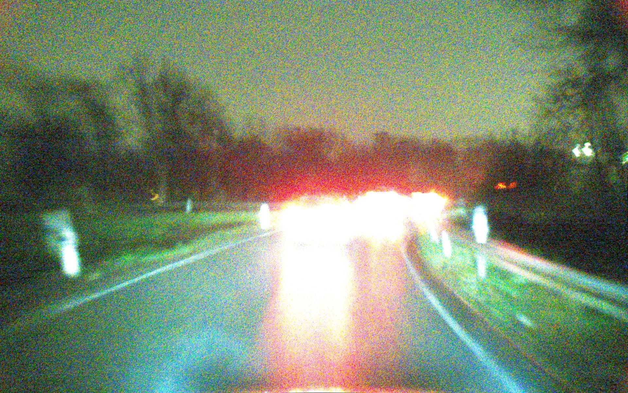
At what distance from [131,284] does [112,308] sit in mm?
1936

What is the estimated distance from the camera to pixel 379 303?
7.71 metres

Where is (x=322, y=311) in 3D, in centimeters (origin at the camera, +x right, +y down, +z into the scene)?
(4, 151, 708)

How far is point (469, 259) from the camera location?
12269 millimetres

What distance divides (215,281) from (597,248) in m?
9.01

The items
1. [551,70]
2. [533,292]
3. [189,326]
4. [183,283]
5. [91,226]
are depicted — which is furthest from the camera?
[91,226]

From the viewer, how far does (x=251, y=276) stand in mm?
9870

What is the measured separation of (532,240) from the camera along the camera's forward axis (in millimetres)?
13271

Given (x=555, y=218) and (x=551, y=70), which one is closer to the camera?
(x=551, y=70)

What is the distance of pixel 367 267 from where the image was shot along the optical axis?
36.8ft

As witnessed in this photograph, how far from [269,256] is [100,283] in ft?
15.6

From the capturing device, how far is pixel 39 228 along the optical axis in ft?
82.1

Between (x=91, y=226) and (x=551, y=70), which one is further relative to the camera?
(x=91, y=226)

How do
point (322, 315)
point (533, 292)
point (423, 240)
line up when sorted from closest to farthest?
point (322, 315) < point (533, 292) < point (423, 240)

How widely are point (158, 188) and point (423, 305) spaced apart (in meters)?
49.7

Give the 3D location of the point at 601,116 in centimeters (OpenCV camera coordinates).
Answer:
(633, -165, 1185)

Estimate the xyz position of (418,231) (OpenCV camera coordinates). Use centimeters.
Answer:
(407, 150, 2168)

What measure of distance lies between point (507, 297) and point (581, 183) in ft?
19.5

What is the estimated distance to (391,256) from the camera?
13298mm

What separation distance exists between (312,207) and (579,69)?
7129 mm

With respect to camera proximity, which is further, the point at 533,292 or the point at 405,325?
the point at 533,292

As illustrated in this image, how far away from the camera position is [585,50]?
33.2ft

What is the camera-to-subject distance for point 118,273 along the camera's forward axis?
1014 centimetres
